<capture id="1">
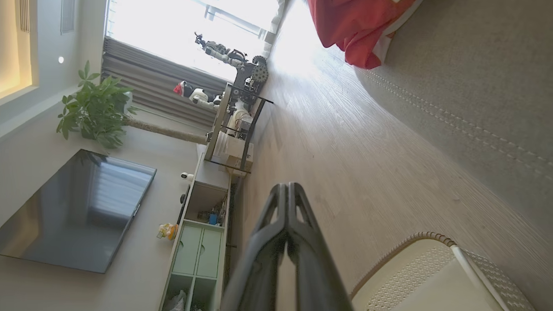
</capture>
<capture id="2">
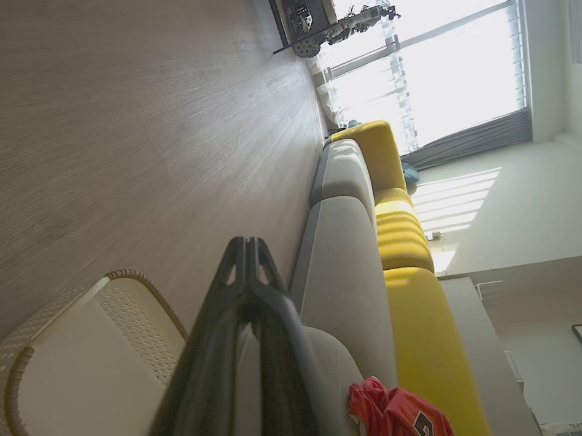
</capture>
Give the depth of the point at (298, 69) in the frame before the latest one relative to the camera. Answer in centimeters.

202 cm.

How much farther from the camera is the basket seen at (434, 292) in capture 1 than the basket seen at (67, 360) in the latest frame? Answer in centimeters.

7 cm.

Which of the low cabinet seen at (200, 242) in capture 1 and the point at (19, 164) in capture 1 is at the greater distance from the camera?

The point at (19, 164) in capture 1.

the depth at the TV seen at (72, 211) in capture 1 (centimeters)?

218 cm.

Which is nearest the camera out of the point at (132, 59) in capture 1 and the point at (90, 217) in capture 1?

The point at (90, 217) in capture 1.

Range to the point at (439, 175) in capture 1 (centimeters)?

57 cm.

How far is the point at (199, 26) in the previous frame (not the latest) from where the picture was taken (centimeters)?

374 cm.

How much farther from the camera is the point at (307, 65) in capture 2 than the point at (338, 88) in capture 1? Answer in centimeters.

245 cm.

